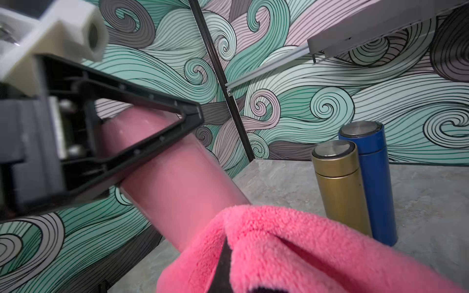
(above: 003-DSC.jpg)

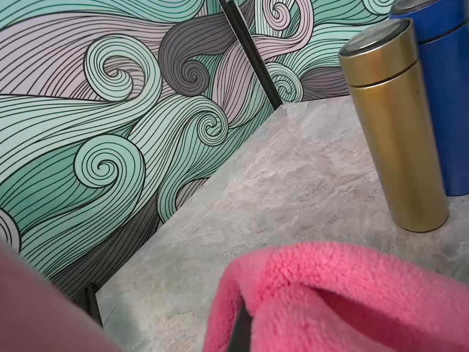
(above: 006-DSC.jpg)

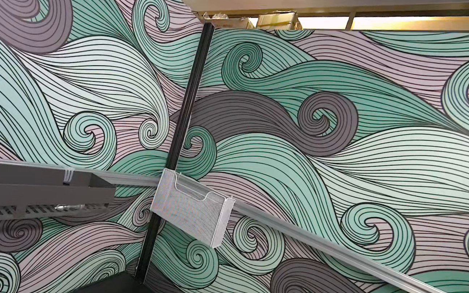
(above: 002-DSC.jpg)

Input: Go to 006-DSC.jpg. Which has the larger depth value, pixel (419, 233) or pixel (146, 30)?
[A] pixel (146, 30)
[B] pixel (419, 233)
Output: A
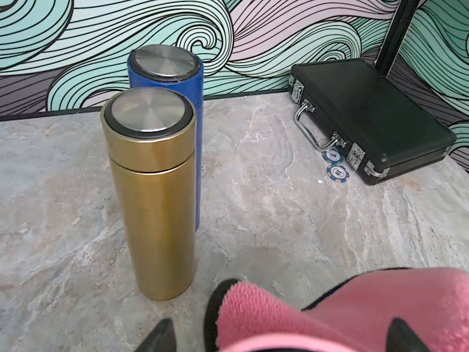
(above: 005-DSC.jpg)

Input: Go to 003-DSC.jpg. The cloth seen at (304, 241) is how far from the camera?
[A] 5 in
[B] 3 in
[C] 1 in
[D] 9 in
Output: B
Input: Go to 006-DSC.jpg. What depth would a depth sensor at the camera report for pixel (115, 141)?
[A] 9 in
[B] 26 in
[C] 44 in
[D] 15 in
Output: B
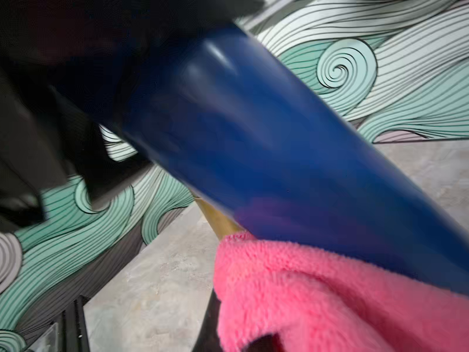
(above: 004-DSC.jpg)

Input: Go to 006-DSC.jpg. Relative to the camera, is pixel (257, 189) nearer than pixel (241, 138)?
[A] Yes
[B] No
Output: A
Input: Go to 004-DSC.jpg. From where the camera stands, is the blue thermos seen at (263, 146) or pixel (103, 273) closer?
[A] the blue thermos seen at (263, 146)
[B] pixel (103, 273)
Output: A
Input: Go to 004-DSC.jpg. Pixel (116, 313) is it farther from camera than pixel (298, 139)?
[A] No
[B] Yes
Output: B
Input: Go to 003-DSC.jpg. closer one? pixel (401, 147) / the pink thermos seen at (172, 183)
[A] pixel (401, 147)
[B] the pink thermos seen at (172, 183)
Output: B
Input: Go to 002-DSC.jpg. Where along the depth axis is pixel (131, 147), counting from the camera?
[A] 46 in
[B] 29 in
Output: B
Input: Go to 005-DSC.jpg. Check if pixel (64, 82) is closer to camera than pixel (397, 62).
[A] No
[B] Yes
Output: B
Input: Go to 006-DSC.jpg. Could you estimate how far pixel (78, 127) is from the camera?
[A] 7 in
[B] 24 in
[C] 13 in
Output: B
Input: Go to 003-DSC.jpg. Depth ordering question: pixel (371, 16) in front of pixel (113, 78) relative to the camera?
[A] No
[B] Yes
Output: A
